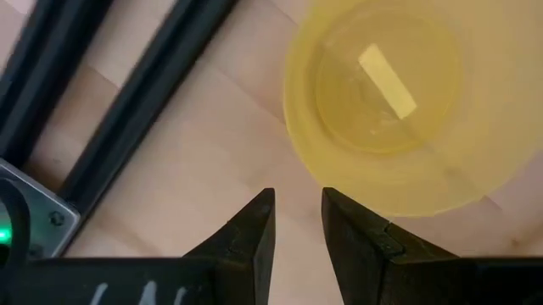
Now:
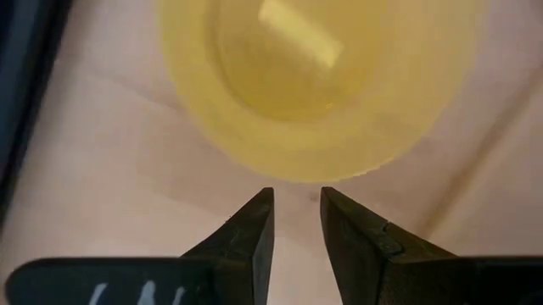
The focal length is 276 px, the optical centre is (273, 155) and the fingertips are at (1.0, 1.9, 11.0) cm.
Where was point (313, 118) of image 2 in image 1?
[381, 154]
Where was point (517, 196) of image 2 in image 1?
out of view
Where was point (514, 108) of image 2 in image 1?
out of view
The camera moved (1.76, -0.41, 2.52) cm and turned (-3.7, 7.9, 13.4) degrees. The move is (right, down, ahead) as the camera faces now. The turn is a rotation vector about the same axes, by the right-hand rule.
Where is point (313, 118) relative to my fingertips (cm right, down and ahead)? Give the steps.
Same point in image 1: (381, 154)
Lens distortion: small
With the camera's turn undone = (381, 154) rotated by (3.7, -7.9, -13.4) degrees = (335, 117)
Disparity in x = 335 - 313 = 22 px
Pixels from centre = 335 - 273 = 62 px
Depth = (focal length * move right - pixels from centre * move ahead) / disparity = (276 * 1.76 - 62 * 2.52) / 22 = (485.76 - 156.24) / 22 = 329.52 / 22 = 15.0 cm
Right of the camera = (x - centre x) * depth / focal length = (313 - 273) * 15.0 / 276 = 2.2 cm
Down from the camera = (y - centre y) * depth / focal length = (118 - 155) * 15.0 / 276 = -2.0 cm
From the fingertips = (right, down, depth) - fingertips = (2.2, -2.0, 15.0) - (1.0, 1.9, 11.0) = (1.2, -3.9, 4.0) cm
Between the fingers? no
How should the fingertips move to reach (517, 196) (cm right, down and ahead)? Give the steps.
Same point in image 1: out of view, so can't triangulate
Estimated depth ≈ 19.0 cm
Right of the camera ≈ 17.0 cm
Down from the camera ≈ 2.9 cm
From the fingertips = (right, down, depth) - fingertips = (17.0, 2.9, 19.0) - (1.0, 1.9, 11.0) = (16.0, 1.0, 8.0) cm
Between the fingers? no
